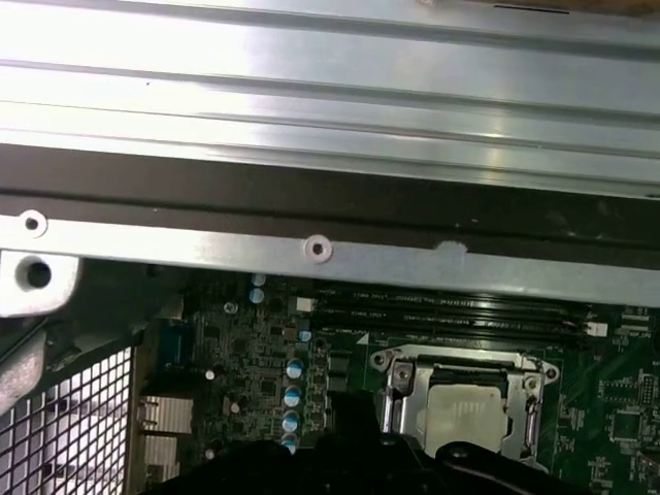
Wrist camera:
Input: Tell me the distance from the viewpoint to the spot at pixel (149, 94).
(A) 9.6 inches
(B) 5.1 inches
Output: (A)
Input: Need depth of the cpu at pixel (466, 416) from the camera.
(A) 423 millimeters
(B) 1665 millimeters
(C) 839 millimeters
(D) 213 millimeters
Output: (D)
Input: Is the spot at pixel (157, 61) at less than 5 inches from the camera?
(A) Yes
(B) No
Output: (B)
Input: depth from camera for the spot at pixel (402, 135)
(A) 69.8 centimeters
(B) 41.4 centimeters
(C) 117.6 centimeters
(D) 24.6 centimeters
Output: (D)
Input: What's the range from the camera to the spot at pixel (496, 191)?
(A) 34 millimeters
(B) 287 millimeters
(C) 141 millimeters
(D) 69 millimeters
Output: (D)
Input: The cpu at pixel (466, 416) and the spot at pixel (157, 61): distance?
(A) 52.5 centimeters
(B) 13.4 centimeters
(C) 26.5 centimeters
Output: (C)
